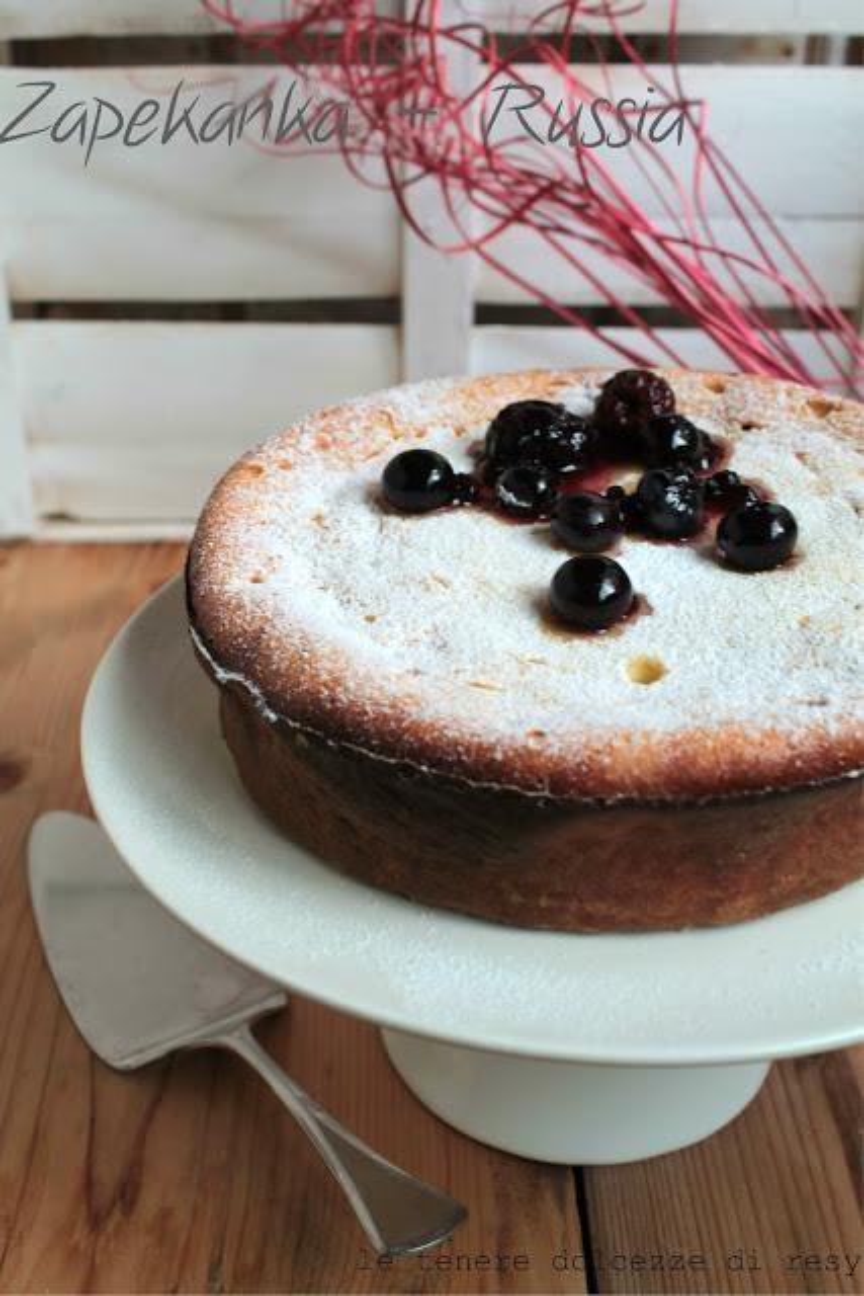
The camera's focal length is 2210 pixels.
> Camera distance of the metal cake server? Tell me briefly.
60.6cm from the camera.
> Give me the depth of the cake stand pedestal base. Tell me briefly.
Approximately 58.0cm.
> Calculate the distance from the point at 753,837 to the cake server handle located at 357,1165. Tell me briefly.
I get 13.3cm.
> Tell me how far into the scene the cake server handle sits, measured from the camera. Tell me briefly.
About 56.2cm from the camera.
> Could you work out the distance between the metal cake server located at 191,1009 and the cake stand pedestal base located at 573,1100? Tell me briefly.
I get 10.8cm.
> How much distance separates the camera from the point at 529,1076? Tell me briefly.
Around 58.6cm.
> Which of the point at 452,11 and the point at 417,705 is at the front, depth-wise? Tell me briefly.
The point at 417,705, I think.
